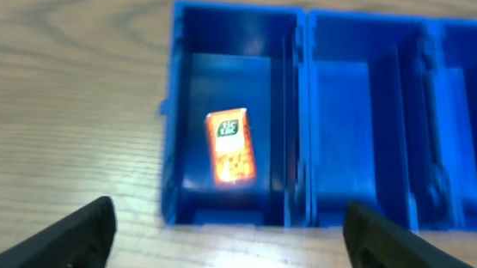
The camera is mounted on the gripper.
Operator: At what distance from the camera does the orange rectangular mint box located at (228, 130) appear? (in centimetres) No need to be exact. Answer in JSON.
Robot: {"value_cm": 26}
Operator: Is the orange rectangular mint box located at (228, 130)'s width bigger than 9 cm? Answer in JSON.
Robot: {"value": false}
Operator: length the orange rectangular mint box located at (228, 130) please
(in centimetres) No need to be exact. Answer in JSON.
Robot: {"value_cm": 7}
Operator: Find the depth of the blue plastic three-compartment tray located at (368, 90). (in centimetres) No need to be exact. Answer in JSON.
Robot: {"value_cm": 28}
